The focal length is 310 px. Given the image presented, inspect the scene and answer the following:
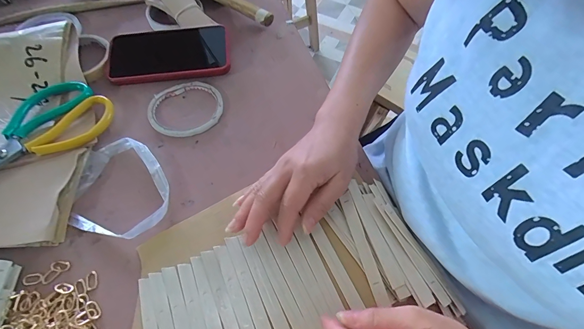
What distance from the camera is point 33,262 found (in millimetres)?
304

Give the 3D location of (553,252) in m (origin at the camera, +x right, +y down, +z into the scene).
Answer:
(0.153, 0.051, 0.181)

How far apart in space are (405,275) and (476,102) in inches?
6.56

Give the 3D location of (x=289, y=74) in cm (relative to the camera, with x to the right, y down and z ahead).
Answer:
(-0.4, -12.7, 43.9)

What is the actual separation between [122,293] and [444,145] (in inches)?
12.40

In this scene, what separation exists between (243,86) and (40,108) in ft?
0.83

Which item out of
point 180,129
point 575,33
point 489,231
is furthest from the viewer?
point 180,129

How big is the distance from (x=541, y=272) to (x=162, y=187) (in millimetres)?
335

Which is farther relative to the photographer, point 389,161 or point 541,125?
point 389,161

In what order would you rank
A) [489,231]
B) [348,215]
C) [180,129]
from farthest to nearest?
[180,129] > [348,215] > [489,231]

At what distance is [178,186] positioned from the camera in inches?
13.61

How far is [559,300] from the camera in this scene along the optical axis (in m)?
0.19

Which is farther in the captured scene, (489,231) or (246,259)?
(246,259)

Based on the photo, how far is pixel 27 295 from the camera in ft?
0.94

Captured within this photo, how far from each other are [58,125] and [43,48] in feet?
0.44

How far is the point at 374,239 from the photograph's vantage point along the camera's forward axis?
30.8 centimetres

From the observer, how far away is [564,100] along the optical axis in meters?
0.17

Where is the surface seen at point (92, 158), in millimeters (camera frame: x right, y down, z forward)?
(-234, -7, 365)

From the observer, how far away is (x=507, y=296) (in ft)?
0.82

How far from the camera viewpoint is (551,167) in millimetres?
178

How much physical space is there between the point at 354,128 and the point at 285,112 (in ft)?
0.36

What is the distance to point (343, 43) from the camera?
4.884ft

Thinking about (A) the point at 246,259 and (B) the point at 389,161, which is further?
(B) the point at 389,161
